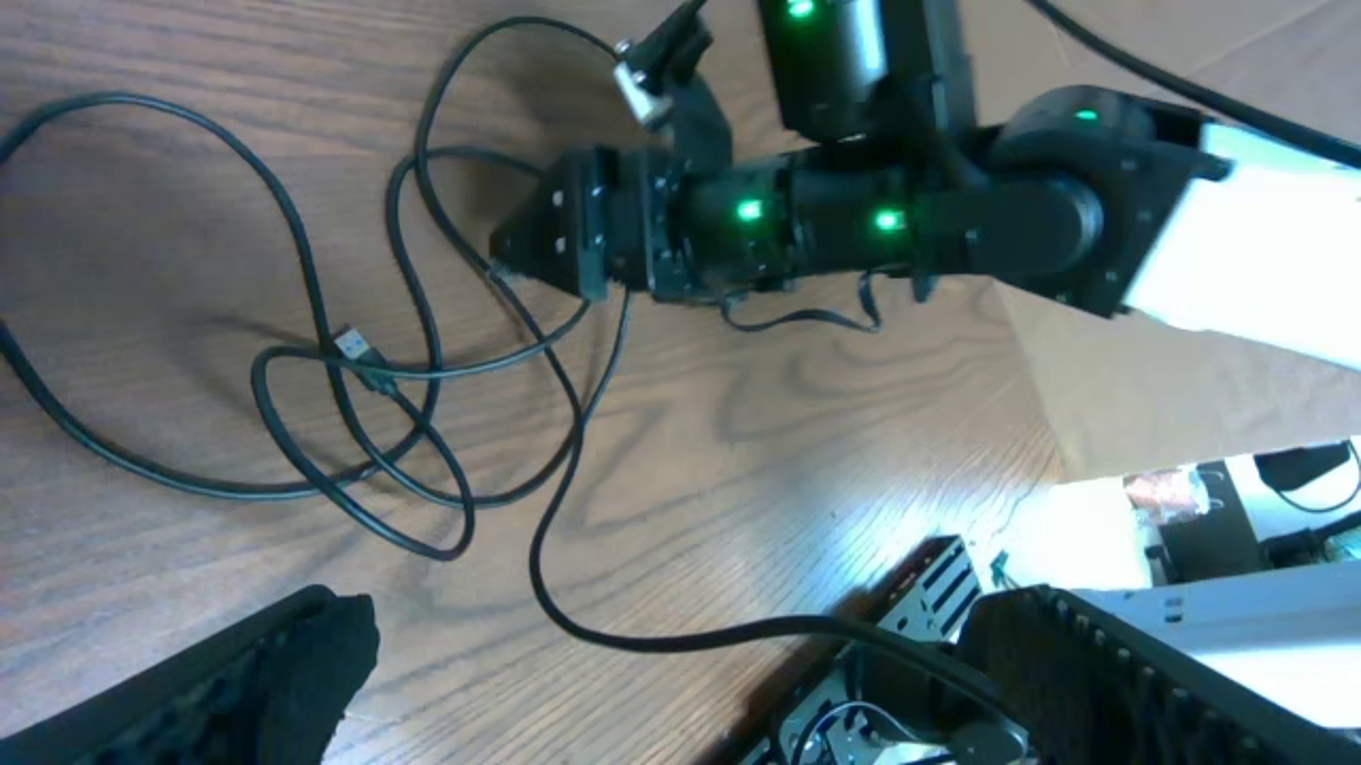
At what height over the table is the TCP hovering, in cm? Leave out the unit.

25.8

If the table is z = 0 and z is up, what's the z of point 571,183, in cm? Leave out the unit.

11.6

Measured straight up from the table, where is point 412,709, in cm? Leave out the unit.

0.0

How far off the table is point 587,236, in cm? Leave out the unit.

11.2

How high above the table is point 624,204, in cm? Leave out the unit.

12.5

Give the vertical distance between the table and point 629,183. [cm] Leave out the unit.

12.9

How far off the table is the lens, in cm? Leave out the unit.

33.5

